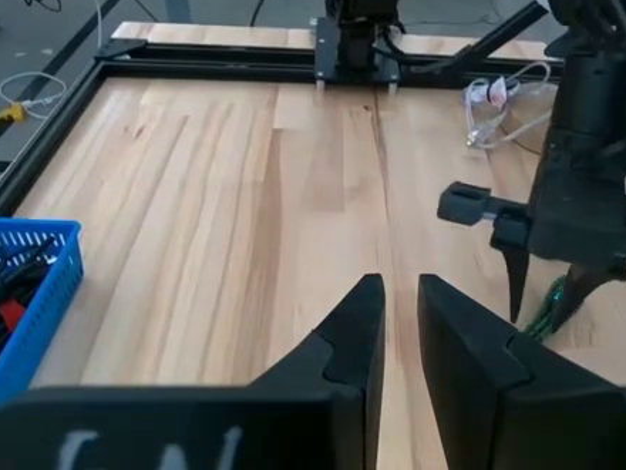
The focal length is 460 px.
The blue basket at pixel (19, 234): how far in front of the fingers, along the direction the hand points?
a. 0.18m
b. 0.27m
b
need to line the fingers up with the blue basket at pixel (19, 234), which way, left or right?
a. left
b. right
a
